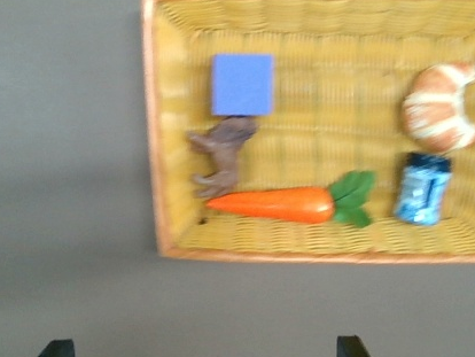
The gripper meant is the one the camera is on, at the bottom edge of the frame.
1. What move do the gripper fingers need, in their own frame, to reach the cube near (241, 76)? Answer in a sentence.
The move that takes the tool tip to the cube near (241, 76), in its own frame, is 1.7 cm to the right, 13.3 cm up and 31.0 cm forward.
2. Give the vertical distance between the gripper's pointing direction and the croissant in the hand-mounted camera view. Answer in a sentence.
The up/down offset of the croissant from the tool axis, in the tool frame, is 9.0 cm up.
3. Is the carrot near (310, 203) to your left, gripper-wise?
no
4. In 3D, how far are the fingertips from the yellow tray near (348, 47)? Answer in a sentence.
The straight-line distance between the gripper tips and the yellow tray is 42.4 cm.
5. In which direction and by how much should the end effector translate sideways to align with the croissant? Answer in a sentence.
The off-center distance of the croissant from the gripper centerline is 22.9 cm to the right.
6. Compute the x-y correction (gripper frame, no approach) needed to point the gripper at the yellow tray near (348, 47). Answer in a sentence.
The in-plane displacement from the gripper axis to the yellow tray near (348, 47) amounts to 14.0 cm to the right and 17.2 cm up.
